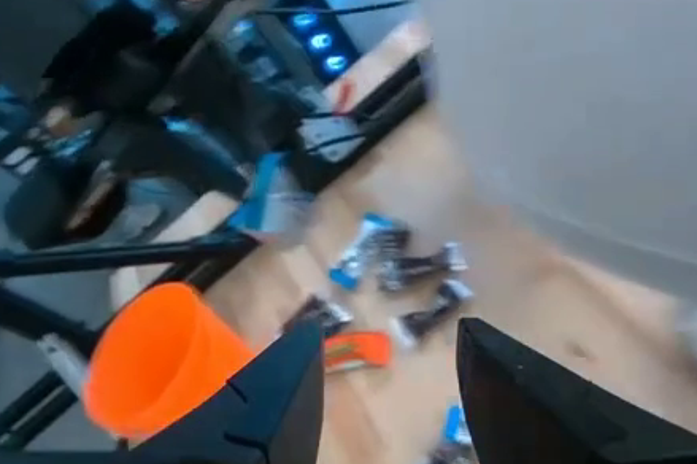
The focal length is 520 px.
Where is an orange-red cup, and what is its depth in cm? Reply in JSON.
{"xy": [132, 398], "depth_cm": 53.8}
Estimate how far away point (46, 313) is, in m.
0.617
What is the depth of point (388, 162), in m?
0.633
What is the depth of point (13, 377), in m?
2.687
